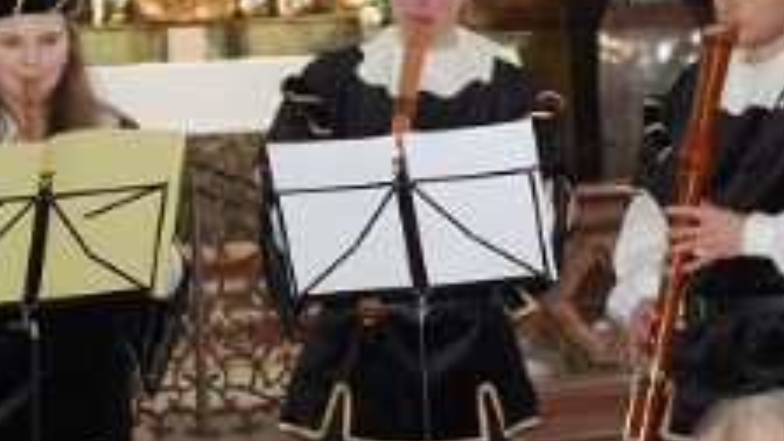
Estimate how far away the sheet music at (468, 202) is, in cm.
557.8
